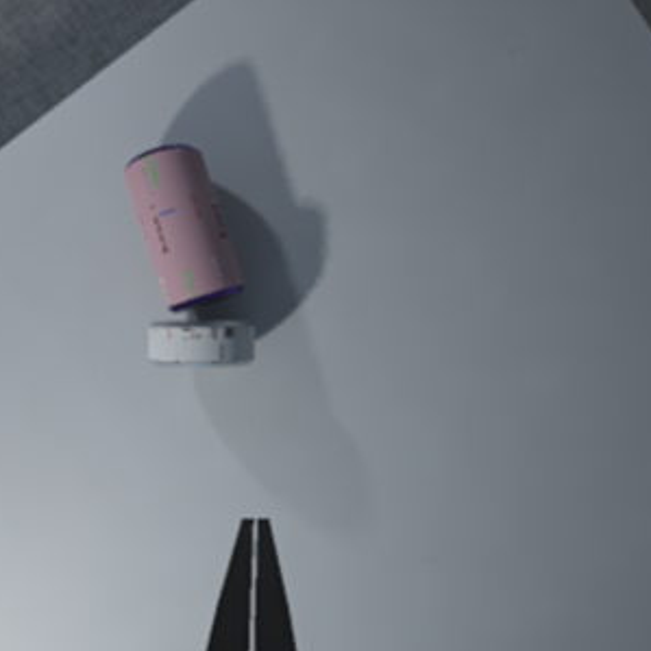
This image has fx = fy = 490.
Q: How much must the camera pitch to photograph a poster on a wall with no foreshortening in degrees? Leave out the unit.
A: 83
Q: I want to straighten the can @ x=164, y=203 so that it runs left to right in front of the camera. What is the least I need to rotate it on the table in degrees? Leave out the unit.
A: 73
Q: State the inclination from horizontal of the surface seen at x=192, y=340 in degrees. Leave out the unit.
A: 3
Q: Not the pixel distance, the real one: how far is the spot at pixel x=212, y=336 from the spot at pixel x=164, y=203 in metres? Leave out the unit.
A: 0.108
